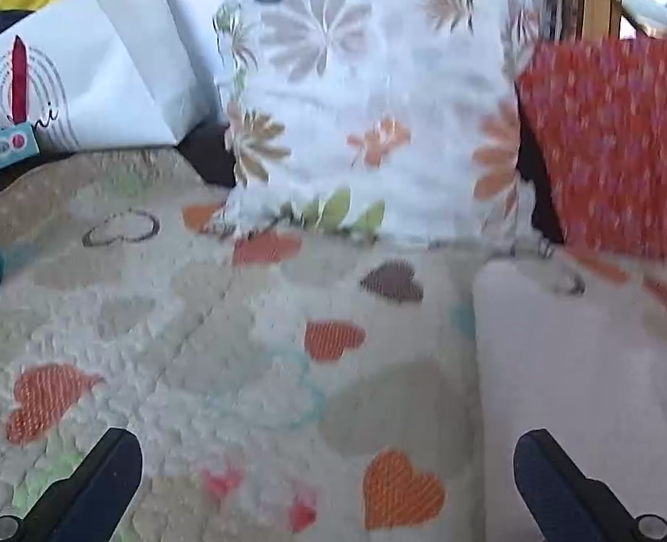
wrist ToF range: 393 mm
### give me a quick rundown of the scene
The view is of a quilted cover with a heart pattern, with a white leaf-and-flower print pillow at the back. A red patterned fabric item is at the right, a white bag is at the upper left, and a plain pale item lies at the lower right. Two dark gripper fingers show at the bottom corners.

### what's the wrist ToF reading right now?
393 mm

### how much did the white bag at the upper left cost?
Can't tell the bag's price from a photo.

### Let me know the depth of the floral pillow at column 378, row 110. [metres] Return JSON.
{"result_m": 0.545}

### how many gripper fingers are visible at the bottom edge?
Two gripper fingers are visible.

